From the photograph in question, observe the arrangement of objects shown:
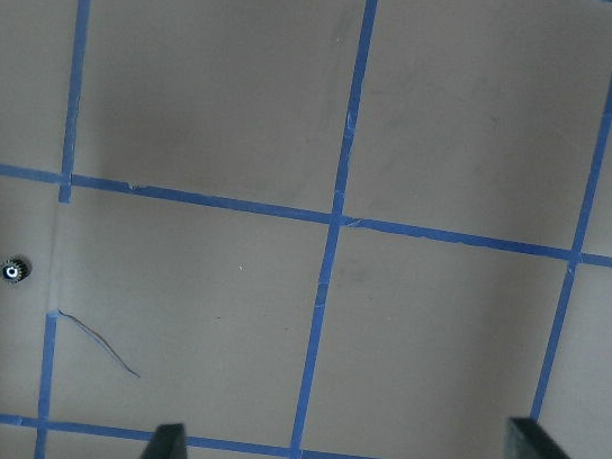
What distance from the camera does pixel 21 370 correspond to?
48.6cm

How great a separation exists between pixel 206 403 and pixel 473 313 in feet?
0.897

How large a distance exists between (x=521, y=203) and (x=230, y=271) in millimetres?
282

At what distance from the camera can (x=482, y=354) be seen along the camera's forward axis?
1.689ft

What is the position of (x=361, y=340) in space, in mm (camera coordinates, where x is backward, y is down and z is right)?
(-504, 107, 54)

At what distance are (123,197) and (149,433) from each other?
0.230 meters

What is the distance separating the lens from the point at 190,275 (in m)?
0.484

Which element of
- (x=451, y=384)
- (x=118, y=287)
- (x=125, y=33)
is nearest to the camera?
(x=125, y=33)

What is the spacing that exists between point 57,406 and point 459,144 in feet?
1.482

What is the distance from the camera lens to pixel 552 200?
497 millimetres

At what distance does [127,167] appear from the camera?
1.533 feet

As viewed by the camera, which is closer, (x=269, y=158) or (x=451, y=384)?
(x=269, y=158)

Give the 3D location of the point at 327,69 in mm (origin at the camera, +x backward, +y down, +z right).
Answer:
(-467, -142, 19)

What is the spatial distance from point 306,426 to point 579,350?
0.284 metres

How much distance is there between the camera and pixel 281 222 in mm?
483

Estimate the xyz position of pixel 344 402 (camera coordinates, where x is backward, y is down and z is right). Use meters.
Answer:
(-0.512, 0.170, 0.038)

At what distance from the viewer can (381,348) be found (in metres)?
0.507

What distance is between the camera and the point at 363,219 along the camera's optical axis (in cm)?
48.8

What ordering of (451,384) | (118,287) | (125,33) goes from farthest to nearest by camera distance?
(451,384) > (118,287) > (125,33)

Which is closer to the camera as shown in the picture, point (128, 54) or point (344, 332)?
point (128, 54)

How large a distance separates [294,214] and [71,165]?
20.2cm

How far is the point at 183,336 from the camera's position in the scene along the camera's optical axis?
0.492m

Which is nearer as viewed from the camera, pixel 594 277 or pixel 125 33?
pixel 125 33
